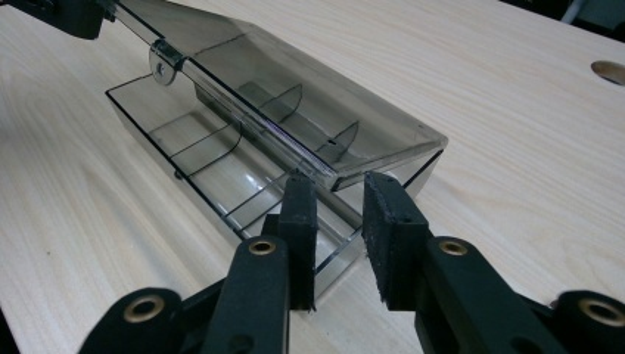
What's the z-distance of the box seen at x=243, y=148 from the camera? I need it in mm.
239 millimetres

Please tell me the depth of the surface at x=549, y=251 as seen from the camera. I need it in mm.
199 millimetres

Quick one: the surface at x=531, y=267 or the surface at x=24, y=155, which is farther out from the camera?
the surface at x=24, y=155

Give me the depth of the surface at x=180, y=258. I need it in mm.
184 millimetres

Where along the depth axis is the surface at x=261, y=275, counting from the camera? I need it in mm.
60 millimetres

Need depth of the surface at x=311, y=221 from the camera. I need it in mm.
70 millimetres

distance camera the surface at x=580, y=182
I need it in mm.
238 millimetres

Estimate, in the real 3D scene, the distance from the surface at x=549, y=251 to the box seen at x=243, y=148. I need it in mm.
214 millimetres

